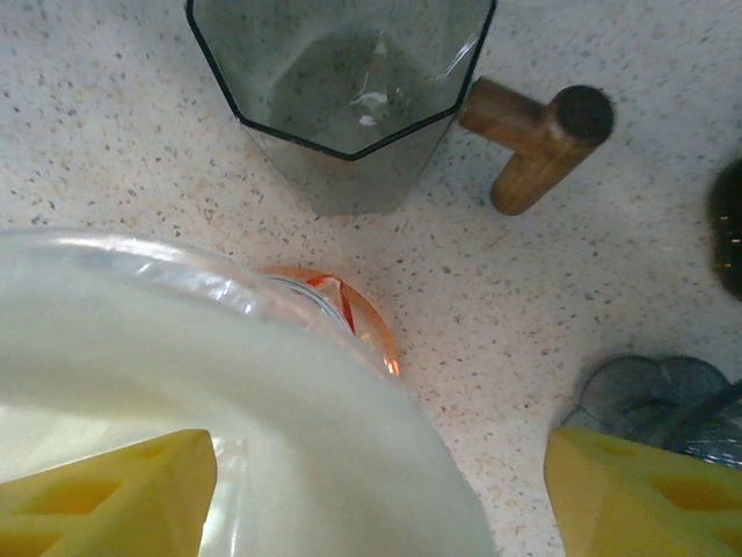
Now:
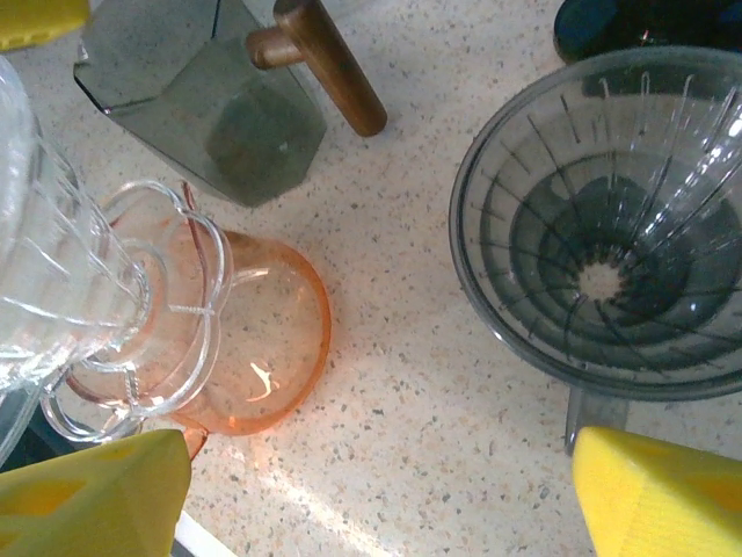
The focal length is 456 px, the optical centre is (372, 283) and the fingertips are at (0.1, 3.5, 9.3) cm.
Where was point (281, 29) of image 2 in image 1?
[537, 122]
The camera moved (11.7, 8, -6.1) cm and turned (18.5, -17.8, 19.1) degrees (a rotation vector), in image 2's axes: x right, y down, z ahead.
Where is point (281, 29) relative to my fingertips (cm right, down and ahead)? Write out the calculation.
Same point in image 1: (537, 122)
Lens distortion: small
Without the rotation = (537, 122) rotated by (-18.5, 17.8, -19.1) degrees = (652, 190)
Shift in x = 652 − 281 = 371 px
Pixels from centre = 652 − 372 = 280 px
Depth = (focal length × move right − pixels from centre × move ahead) / shift = (456 × 11.7 − 280 × (-6.1)) / 371 = (5335.2 − (-1708)) / 371 = 7043.2 / 371 = 19.0 cm
Right of the camera ≈ -3.9 cm
Down from the camera ≈ -10.7 cm
From the fingertips = (right, down, depth) − fingertips = (-3.9, -10.7, 19.0) − (0.1, 3.5, 9.3) = (-4.0, -14.2, 9.7) cm
Would closing now pinch that exact spot? no
